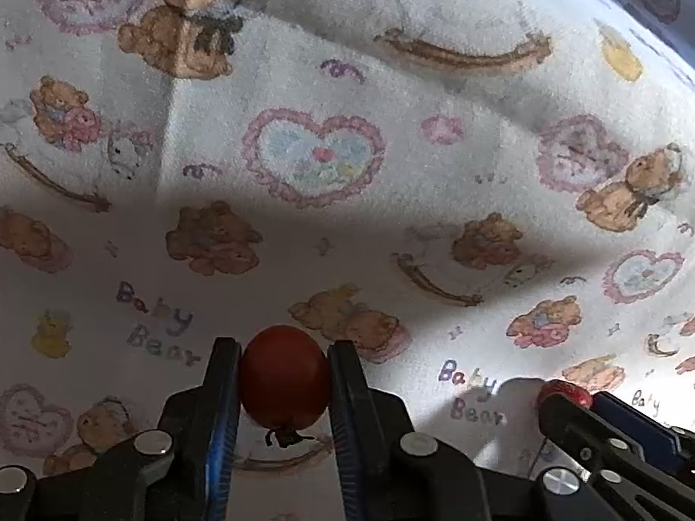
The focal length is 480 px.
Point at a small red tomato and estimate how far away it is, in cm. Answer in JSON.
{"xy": [282, 371], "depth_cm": 11.1}
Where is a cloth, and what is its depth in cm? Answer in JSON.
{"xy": [364, 74], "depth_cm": 10.4}
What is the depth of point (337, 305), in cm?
16.6
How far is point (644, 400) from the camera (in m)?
0.198
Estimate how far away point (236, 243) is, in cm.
15.0
